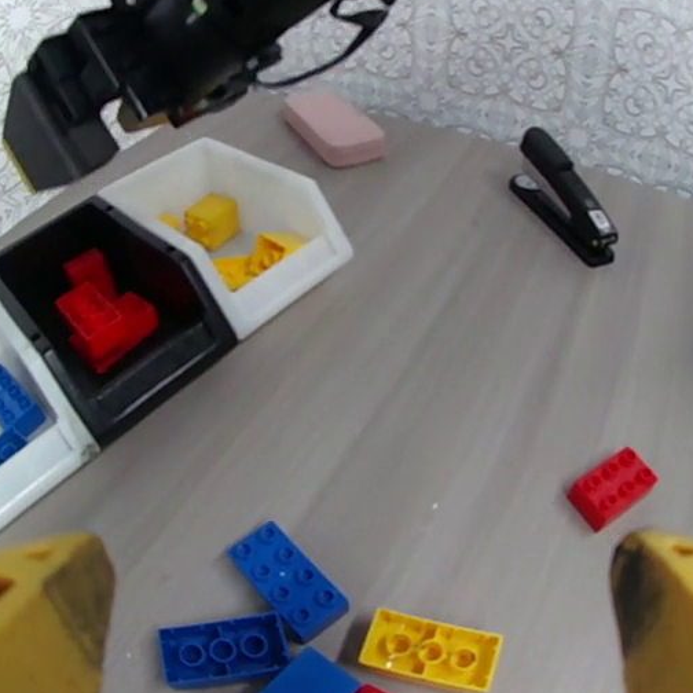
Q1. If this photo were rotated 90 degrees counterclockwise, would the blue lego seen at column 290, row 583 end up above or below the yellow brick seen at column 443, row 656?
(A) below
(B) above
A1. A

Q2. After turning the image a quarter turn counterclockwise, would the yellow brick seen at column 443, row 656 sit below or above the blue lego seen at column 290, row 583?
(A) above
(B) below
A2. A

